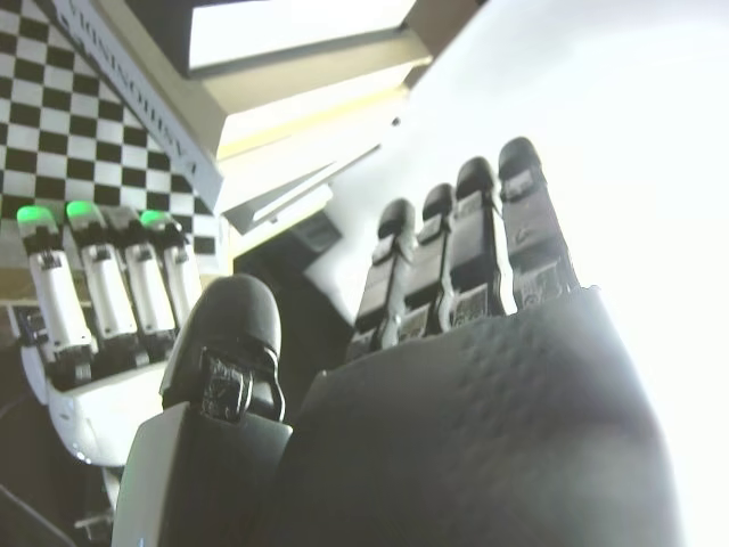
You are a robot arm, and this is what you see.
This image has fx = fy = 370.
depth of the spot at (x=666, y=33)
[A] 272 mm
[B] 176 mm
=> [A] 272 mm
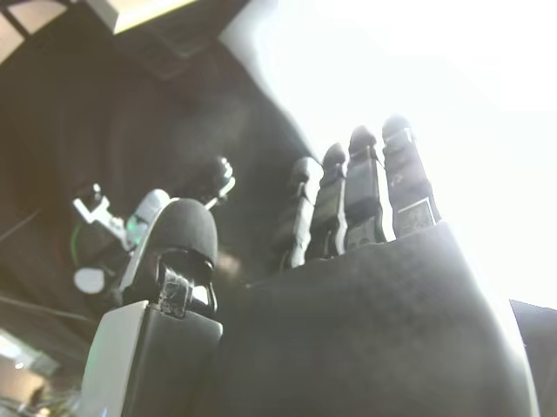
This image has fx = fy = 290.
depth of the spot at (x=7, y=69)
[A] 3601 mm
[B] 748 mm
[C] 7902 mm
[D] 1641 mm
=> [B] 748 mm
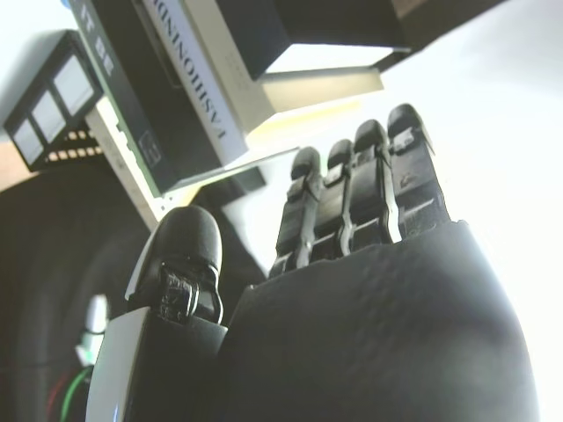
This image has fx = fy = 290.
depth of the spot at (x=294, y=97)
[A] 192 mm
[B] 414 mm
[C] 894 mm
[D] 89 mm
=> [A] 192 mm
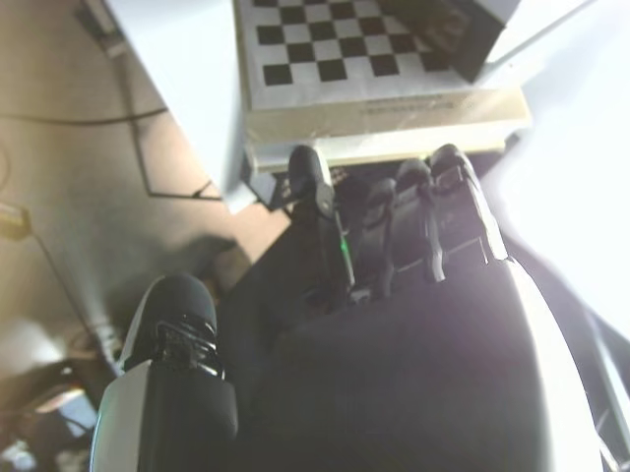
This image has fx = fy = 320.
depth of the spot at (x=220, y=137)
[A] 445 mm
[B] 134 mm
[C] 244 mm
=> [A] 445 mm
